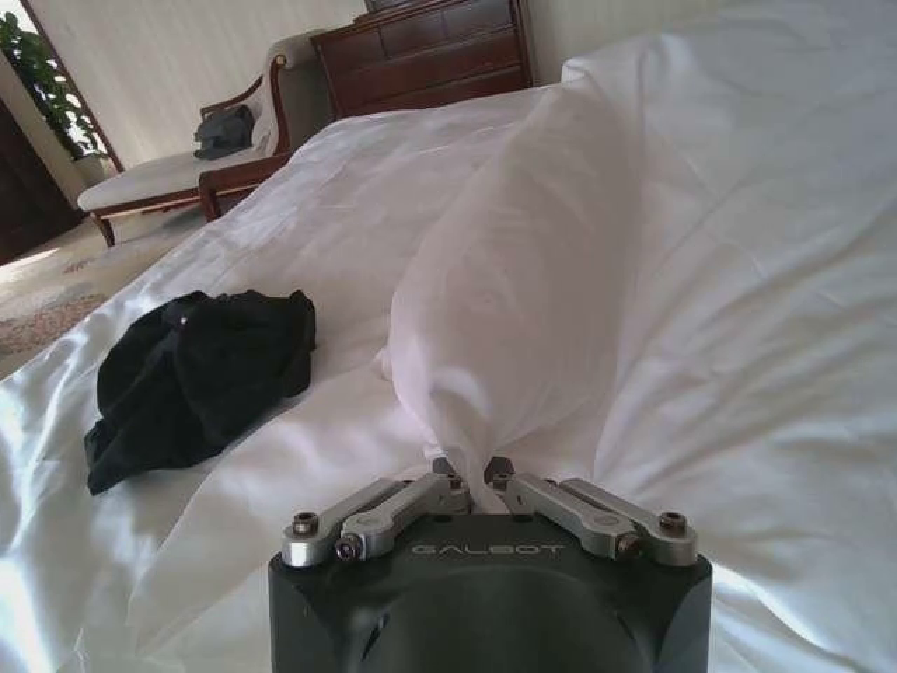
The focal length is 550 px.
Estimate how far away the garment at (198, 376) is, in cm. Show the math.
Physical span ≈ 23.9 cm
Opposite edges: (98, 407), (312, 342)
Apparent span = √((312 - 98)² + (407 - 342)²) = 224 px
Depth = focal length × physical span / apparent span = 550 × 23.9 / 224 = 58.7 cm
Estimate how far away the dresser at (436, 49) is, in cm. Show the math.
Physical span ≈ 115.2 cm
Opposite edges: (321, 63), (526, 39)
Apparent span = √((526 - 321)² + (63 - 39)²) = 206 px
Depth = focal length × physical span / apparent span = 550 × 115.2 / 206 = 307.6 cm
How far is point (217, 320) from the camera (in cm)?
64.5
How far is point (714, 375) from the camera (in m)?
0.360
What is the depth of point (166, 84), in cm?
388.7
